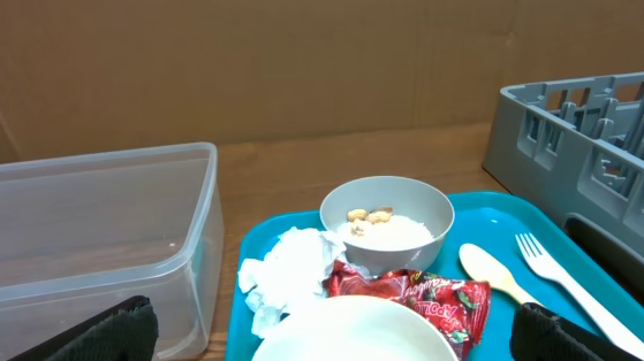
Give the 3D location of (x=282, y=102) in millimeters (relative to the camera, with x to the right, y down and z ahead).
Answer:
(-61, -122, 593)

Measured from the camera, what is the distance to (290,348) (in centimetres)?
23.4

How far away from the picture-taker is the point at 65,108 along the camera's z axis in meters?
0.578

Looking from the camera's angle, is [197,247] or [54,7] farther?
[54,7]

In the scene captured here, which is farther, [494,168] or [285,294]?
[494,168]

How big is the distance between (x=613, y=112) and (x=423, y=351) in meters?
0.459

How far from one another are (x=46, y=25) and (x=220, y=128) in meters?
0.263

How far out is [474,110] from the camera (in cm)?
61.8

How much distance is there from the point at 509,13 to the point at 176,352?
60.1 cm

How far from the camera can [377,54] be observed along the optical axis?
1.849 feet

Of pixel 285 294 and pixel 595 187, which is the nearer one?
pixel 285 294

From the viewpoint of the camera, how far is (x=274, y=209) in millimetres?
437

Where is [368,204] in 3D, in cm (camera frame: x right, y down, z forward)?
(4.8, 2.5, 39.0)

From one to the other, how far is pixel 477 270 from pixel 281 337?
0.584 ft

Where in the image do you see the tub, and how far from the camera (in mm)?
(81, 242), 387 mm

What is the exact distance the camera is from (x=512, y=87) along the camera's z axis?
450 mm

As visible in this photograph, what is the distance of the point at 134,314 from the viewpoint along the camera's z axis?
0.283 feet

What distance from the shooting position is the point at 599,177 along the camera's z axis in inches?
12.44
